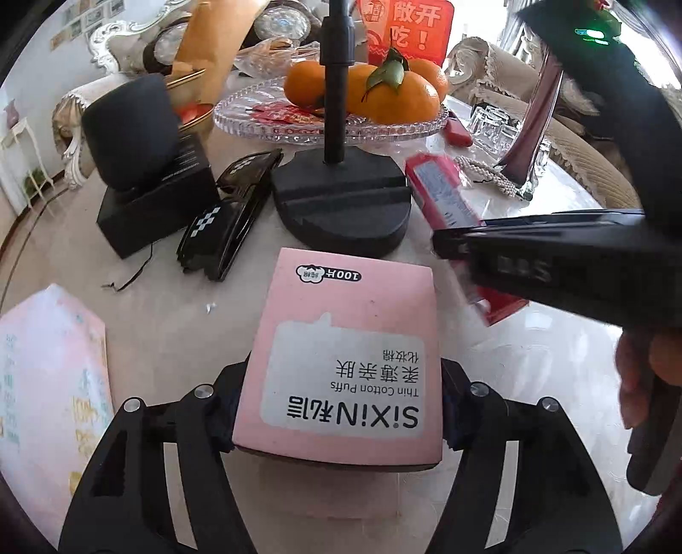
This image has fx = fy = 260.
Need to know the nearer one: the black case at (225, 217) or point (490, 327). Point (490, 327) is in front.
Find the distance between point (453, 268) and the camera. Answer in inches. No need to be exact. Approximately 5 in.
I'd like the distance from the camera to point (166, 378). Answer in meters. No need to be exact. Around 0.10 m.
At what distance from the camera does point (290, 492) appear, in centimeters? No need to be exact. The camera is 8 cm from point (290, 492).
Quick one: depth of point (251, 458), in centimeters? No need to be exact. It's about 9 cm away.
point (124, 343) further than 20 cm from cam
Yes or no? no
